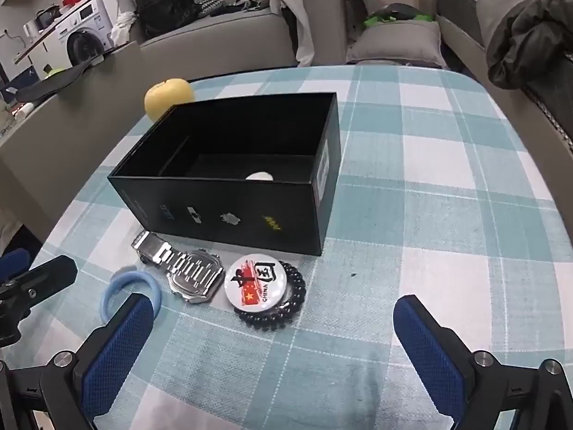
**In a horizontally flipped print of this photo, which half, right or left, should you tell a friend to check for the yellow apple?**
right

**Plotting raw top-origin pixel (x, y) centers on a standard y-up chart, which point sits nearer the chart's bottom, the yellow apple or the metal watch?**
the yellow apple

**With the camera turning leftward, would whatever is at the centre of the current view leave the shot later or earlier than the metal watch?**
earlier

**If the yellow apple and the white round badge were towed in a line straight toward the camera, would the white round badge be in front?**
yes

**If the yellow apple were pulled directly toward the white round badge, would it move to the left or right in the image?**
right

